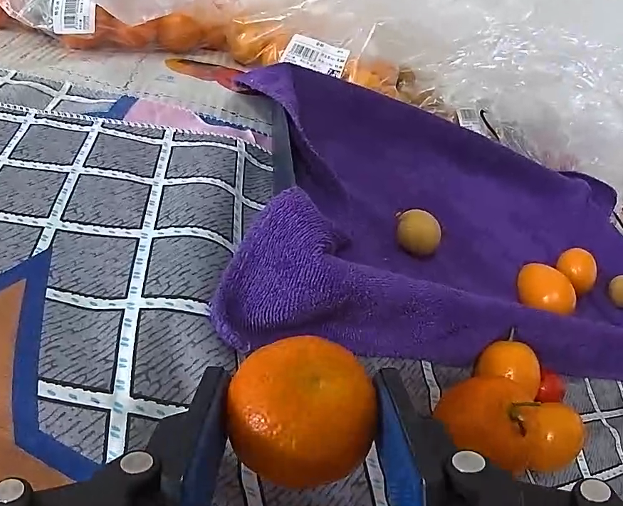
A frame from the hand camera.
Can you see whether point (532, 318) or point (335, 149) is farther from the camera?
Point (335, 149), I'd say.
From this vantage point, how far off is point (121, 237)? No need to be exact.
Its depth is about 17 cm.
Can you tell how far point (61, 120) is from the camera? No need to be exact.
That's 21 cm.
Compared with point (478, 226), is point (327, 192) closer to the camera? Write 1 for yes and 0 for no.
1
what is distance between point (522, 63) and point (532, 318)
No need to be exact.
Around 30 cm, point to point.
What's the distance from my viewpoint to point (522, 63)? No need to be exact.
Maybe 36 cm.
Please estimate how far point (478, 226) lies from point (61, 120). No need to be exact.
27 cm or so.
